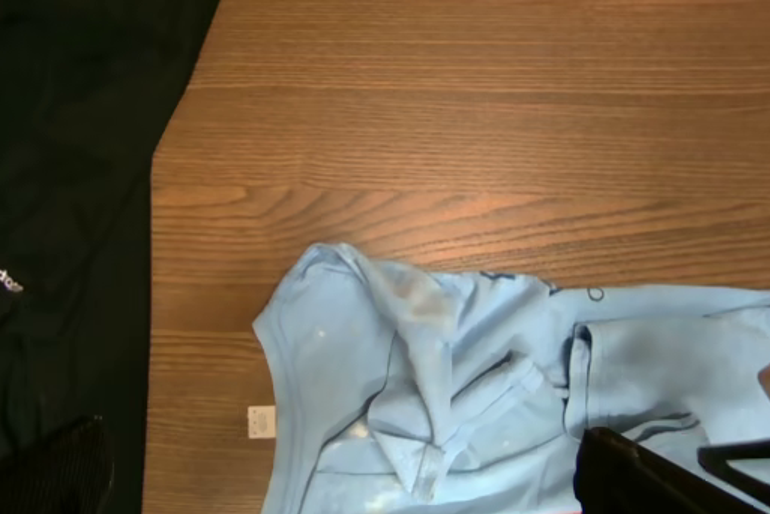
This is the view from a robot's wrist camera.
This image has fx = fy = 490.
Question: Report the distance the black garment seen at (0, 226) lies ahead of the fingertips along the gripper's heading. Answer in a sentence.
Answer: The axial distance from the jaws to the black garment seen at (0, 226) is 29.9 centimeters.

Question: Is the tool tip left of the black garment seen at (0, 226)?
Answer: no

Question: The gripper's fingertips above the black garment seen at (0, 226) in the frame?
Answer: No.

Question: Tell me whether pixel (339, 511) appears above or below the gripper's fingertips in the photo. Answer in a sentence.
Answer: Pixel (339, 511) appears below the gripper's fingertips in the photo.

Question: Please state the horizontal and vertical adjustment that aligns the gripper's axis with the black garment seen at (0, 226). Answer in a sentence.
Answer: To line the gripper up with the black garment seen at (0, 226) in its own frame, it should move 28.3 centimeters left and 6.8 centimeters down.

